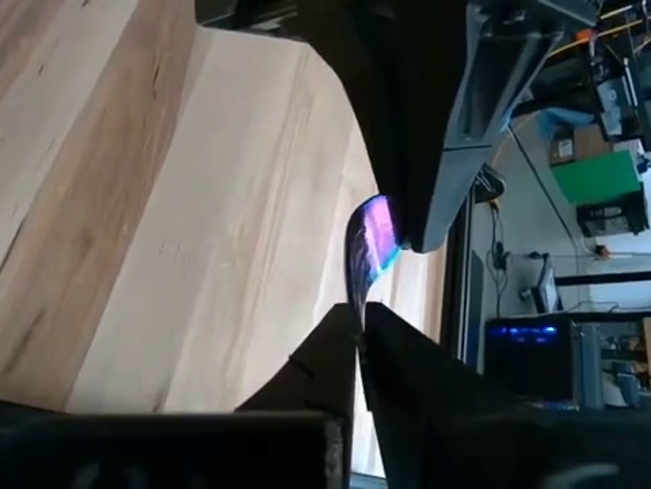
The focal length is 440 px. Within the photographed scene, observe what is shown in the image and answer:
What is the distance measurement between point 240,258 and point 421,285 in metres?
0.22

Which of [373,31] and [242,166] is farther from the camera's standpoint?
[242,166]

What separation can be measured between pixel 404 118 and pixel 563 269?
475.0 cm

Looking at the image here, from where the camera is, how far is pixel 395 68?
0.12 meters

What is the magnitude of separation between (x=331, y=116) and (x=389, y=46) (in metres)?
0.23

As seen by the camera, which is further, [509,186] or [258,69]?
[509,186]

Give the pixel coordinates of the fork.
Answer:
(369, 243)

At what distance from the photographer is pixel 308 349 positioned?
0.08m

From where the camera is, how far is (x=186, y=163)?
0.23m

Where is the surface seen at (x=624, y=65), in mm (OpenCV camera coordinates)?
(1595, -952, 2347)

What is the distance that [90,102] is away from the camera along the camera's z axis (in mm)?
198

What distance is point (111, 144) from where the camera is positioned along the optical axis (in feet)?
0.67

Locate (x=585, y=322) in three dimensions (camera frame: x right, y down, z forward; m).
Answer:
(1.677, 0.505, 2.841)

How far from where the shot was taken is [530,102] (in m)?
3.10

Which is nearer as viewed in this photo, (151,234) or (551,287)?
(151,234)

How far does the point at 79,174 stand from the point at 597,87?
2.85 meters

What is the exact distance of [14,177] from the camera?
0.560ft

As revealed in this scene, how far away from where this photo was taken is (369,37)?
116mm
